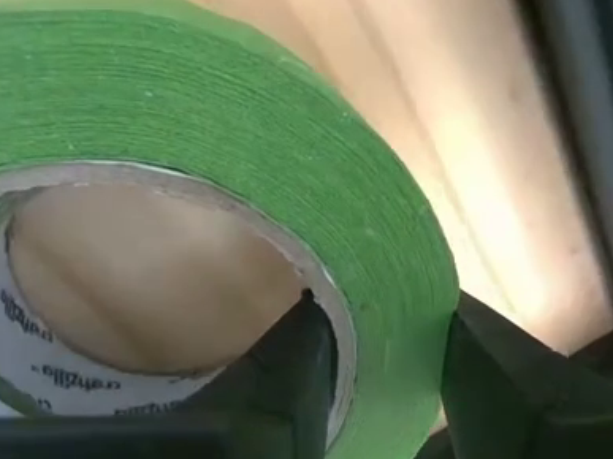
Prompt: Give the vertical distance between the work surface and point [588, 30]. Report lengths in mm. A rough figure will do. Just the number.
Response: 19

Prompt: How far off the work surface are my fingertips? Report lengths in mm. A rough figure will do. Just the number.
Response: 40

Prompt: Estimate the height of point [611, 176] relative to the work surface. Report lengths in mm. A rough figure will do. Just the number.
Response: 18

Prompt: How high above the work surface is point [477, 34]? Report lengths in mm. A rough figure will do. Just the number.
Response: 0

